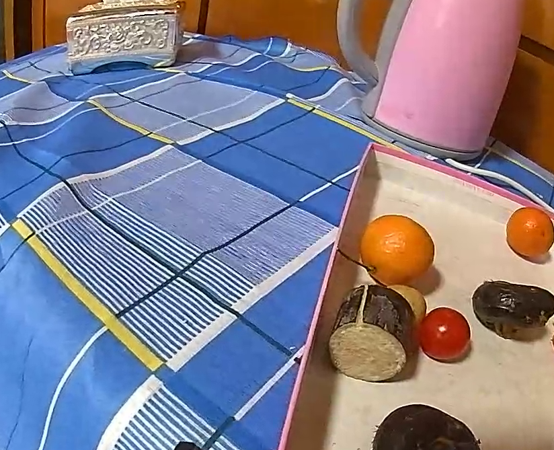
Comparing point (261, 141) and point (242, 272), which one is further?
point (261, 141)

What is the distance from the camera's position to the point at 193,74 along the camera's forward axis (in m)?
0.539

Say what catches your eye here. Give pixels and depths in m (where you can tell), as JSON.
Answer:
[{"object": "dark avocado-like fruit", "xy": [513, 309], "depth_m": 0.192}, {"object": "pink electric kettle", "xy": [438, 50], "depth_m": 0.352}, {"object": "tray", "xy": [307, 400]}, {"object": "tomato", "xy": [445, 333], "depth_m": 0.182}, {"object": "silver tissue box", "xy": [126, 33], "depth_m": 0.537}]

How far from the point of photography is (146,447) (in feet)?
0.477

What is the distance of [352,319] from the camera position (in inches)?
6.48

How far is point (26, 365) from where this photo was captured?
182mm

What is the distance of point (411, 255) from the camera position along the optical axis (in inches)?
8.18

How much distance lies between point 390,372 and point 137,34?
1.883 feet

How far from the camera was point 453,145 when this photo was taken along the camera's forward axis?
39.7 centimetres

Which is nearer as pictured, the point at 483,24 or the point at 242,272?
the point at 242,272

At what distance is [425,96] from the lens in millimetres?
379

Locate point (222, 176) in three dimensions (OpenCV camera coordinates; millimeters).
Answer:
(-42, -38, 317)

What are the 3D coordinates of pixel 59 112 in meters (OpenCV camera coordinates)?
(-0.245, -0.142, 0.415)

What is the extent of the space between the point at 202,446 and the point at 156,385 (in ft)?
0.116

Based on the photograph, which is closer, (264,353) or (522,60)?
(264,353)

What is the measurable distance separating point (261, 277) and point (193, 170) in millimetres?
133

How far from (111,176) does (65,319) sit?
143 mm

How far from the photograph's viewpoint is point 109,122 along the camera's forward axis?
0.392m
